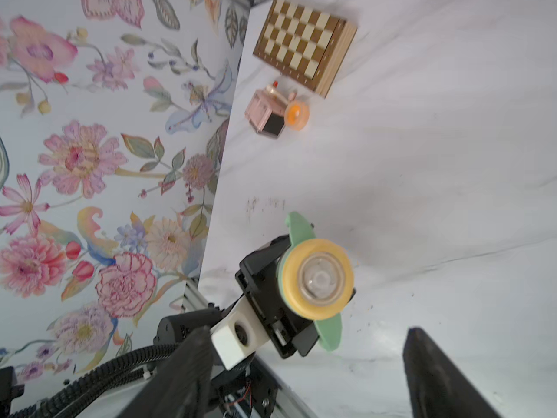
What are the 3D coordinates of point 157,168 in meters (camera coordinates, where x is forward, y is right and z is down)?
(0.744, -0.292, -0.097)

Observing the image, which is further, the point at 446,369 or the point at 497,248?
the point at 497,248

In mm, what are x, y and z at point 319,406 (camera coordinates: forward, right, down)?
(477, 68, 285)

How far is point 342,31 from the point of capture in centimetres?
44.3

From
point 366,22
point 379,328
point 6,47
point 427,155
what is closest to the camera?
point 427,155

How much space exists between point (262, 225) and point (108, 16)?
505 mm

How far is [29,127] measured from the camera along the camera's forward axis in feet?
1.907

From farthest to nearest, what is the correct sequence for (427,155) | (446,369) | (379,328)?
(379,328)
(427,155)
(446,369)

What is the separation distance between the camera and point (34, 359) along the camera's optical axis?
70.2 centimetres

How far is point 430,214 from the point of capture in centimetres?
35.7

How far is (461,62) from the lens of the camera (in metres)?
0.332

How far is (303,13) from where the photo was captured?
1.673ft

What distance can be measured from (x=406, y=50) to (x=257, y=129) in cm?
29.4

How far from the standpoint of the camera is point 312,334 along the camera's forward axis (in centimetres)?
30.7

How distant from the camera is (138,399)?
74 millimetres

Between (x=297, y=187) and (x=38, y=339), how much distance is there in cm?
63.1

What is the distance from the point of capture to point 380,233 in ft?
1.344

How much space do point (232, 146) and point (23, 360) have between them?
0.602 meters

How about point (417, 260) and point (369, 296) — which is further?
point (369, 296)

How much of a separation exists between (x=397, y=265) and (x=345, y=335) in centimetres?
13.4

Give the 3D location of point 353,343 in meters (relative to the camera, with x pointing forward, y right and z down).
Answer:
(0.437, 0.113, 0.182)

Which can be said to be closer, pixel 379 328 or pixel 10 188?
pixel 379 328

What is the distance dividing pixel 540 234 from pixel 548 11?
0.722ft
